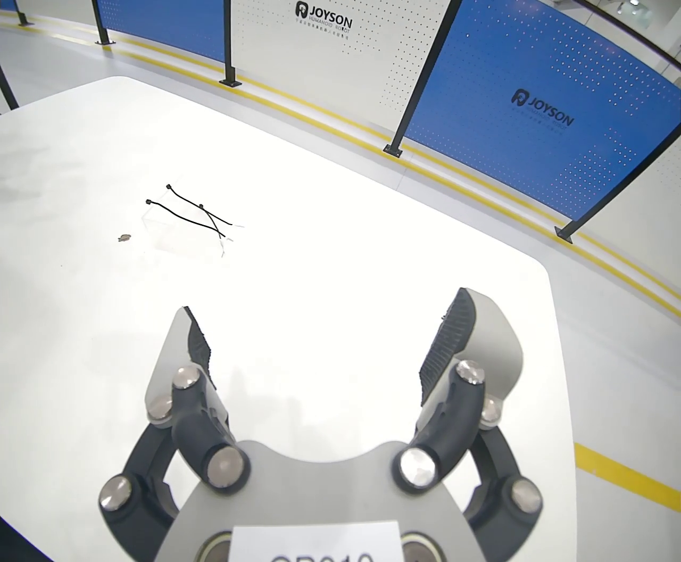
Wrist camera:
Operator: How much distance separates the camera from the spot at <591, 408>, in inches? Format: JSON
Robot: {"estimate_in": 43.6}
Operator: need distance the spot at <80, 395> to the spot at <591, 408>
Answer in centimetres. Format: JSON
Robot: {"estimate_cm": 171.7}
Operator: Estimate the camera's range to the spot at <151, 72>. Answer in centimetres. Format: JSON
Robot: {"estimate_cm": 169.3}
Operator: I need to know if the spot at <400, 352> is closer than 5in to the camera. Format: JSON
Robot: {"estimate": false}
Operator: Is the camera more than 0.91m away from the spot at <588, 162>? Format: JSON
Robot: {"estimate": true}
